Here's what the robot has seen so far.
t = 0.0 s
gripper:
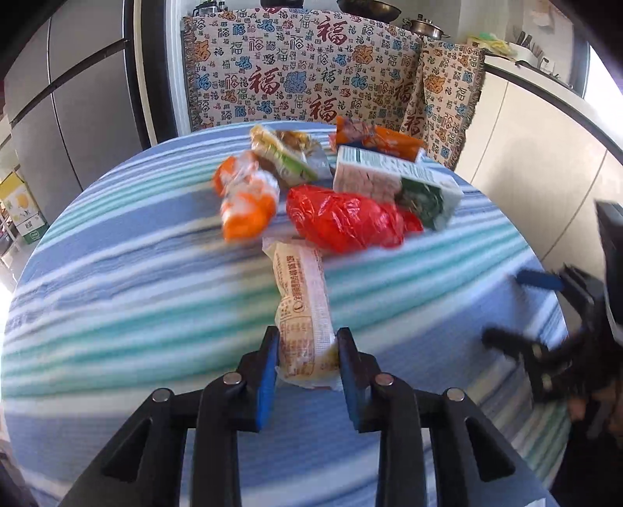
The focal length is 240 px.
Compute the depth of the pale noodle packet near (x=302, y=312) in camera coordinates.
120 millimetres.
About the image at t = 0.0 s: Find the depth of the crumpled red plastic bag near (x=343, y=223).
131 millimetres.
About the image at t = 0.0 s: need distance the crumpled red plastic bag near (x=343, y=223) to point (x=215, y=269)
96 millimetres.
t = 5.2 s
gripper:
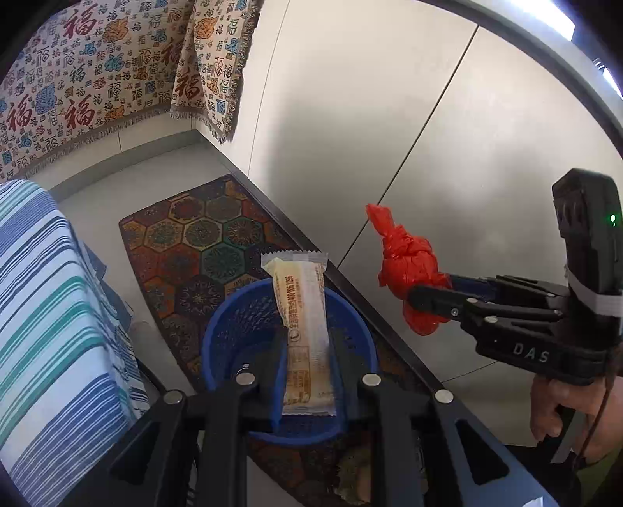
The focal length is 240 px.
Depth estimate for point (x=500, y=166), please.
229 millimetres.
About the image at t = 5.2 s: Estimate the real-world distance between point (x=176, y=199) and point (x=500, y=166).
877 millimetres.
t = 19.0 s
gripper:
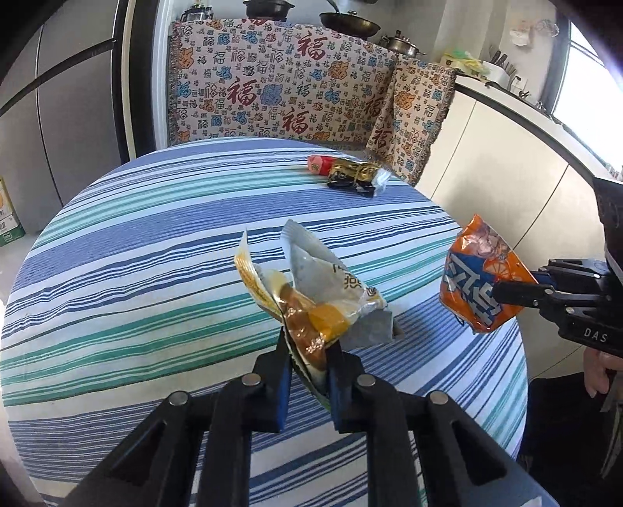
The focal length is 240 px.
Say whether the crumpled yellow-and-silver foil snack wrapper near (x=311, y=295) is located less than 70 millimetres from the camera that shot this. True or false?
False.
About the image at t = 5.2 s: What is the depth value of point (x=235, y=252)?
668 millimetres.
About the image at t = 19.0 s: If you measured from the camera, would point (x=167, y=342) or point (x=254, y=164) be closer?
Point (x=167, y=342).
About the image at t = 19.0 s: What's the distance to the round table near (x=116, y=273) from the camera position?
166 millimetres.
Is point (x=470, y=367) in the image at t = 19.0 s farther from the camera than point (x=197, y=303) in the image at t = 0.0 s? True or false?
True.
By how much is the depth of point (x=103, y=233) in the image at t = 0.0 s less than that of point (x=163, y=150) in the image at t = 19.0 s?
151 millimetres.
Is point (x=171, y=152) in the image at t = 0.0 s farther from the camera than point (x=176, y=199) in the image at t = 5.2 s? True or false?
False.
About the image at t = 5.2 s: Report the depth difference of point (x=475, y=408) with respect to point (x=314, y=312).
307 millimetres.
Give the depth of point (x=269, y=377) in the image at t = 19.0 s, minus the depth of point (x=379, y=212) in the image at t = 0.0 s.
-67 millimetres.
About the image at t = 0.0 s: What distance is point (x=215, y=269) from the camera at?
165 millimetres.
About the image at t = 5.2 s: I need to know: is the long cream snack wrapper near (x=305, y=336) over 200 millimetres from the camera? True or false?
False.
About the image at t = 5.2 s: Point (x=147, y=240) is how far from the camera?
601 millimetres.
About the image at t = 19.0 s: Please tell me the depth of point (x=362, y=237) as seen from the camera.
262 millimetres.
